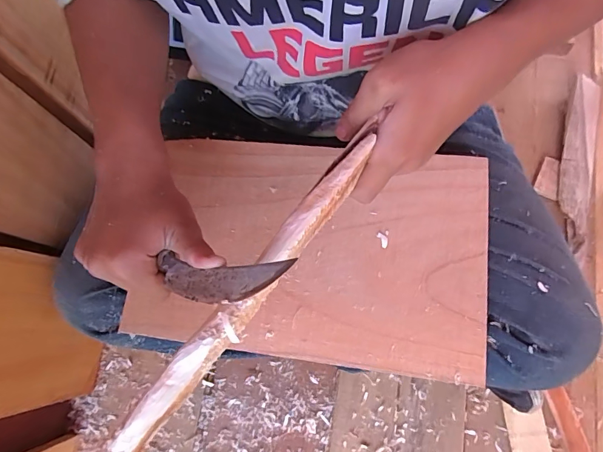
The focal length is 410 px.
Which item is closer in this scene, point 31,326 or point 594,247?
point 31,326

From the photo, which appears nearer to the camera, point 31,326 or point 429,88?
point 429,88

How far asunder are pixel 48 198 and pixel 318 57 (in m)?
0.324

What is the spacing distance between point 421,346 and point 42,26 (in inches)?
18.32

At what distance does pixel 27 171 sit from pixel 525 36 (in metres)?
0.450

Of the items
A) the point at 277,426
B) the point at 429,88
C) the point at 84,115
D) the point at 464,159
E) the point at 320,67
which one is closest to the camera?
the point at 429,88

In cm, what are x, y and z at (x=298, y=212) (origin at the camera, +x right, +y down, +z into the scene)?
(-0.2, -0.8, 26.1)

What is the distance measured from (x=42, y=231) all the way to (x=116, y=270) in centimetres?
22.5

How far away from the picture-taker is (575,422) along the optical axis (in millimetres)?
545

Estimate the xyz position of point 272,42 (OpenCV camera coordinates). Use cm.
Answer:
(-2.5, -15.7, 35.3)

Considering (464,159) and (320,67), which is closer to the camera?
(320,67)

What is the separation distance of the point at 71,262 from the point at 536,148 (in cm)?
67.1

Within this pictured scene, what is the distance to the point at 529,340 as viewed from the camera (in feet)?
1.179

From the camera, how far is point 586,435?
54.3 centimetres

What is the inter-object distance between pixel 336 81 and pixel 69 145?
1.009 ft

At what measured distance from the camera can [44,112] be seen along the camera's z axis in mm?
425

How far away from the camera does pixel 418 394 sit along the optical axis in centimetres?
57.1

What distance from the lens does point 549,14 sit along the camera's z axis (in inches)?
11.15

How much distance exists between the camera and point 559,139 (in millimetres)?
646

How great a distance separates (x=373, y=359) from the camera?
355 millimetres

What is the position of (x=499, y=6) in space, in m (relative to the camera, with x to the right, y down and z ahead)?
(0.132, -0.146, 0.275)

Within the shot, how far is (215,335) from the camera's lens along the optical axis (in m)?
0.234

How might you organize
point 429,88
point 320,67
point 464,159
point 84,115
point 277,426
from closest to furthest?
point 429,88 → point 320,67 → point 464,159 → point 84,115 → point 277,426
